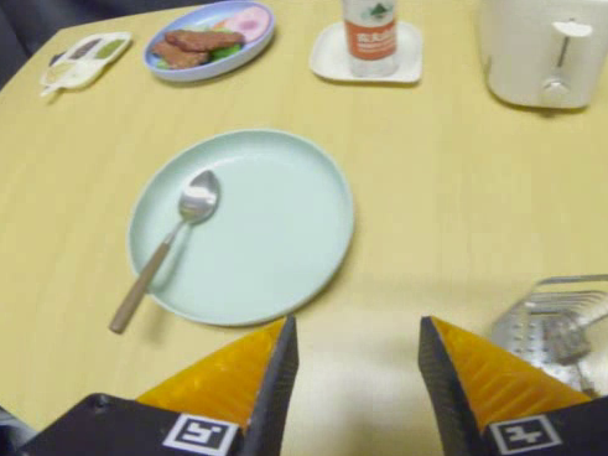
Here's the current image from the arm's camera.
Locate a pale green plate with one point. Not visible? Then just say "can't see it".
x=277, y=231
Give a pixel on a spoon, and its distance along the optical axis in inches. Not visible? Then just say "can't see it".
x=173, y=228, 14in
Could you estimate how far point x=523, y=252 is from the camera?
roughly 12in
